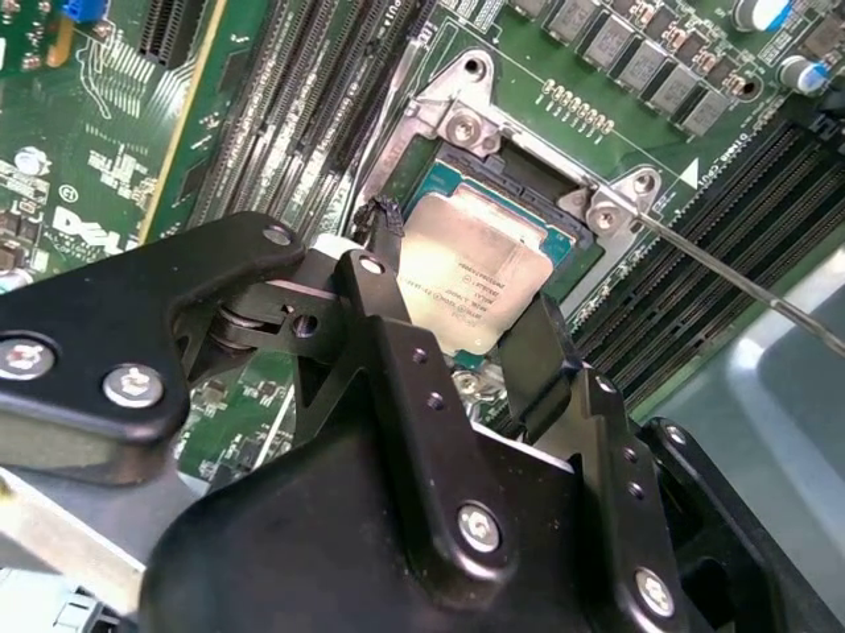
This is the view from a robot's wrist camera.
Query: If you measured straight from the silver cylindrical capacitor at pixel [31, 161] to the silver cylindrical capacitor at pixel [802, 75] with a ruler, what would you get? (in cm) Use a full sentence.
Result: The direct distance between the silver cylindrical capacitor at pixel [31, 161] and the silver cylindrical capacitor at pixel [802, 75] works out to 20.1 cm.
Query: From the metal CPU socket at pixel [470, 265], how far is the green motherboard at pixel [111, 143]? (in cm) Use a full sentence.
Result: Between the metal CPU socket at pixel [470, 265] and the green motherboard at pixel [111, 143], the distance is 10.6 cm.
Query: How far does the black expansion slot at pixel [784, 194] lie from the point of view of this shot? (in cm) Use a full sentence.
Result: The black expansion slot at pixel [784, 194] is at a depth of 14.3 cm.
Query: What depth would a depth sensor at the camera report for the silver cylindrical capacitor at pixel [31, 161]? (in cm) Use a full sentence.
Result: The estimated depth of the silver cylindrical capacitor at pixel [31, 161] from the camera is 14.4 cm.
